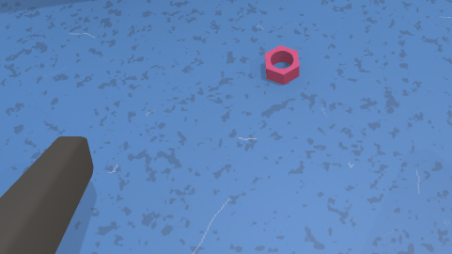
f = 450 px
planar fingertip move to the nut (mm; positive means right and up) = -1, +5
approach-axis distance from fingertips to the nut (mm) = 42
